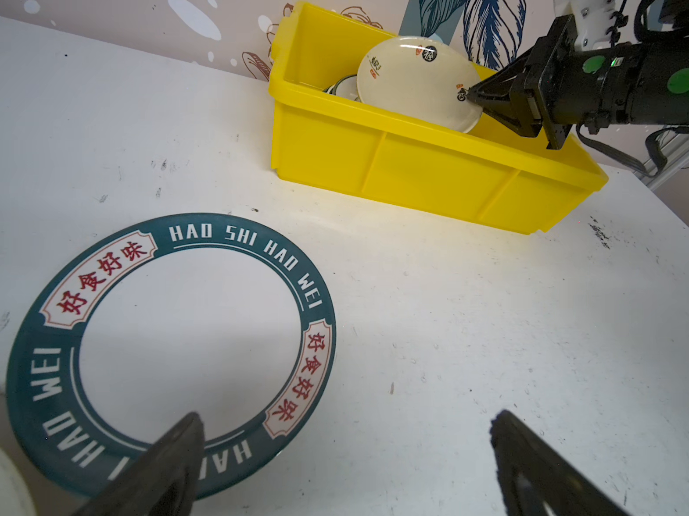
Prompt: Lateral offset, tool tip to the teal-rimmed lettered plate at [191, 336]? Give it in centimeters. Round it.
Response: About 10 centimeters left, I think.

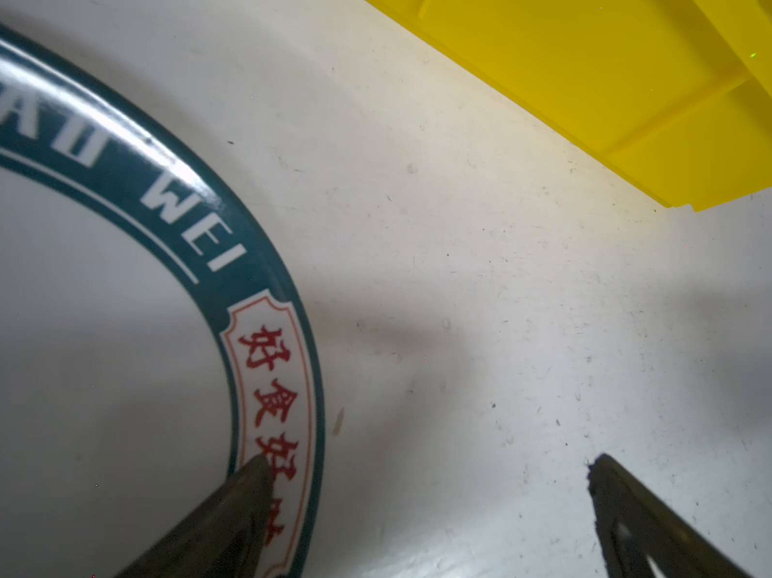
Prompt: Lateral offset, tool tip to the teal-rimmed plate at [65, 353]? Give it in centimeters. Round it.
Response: About 9 centimeters left, I think.

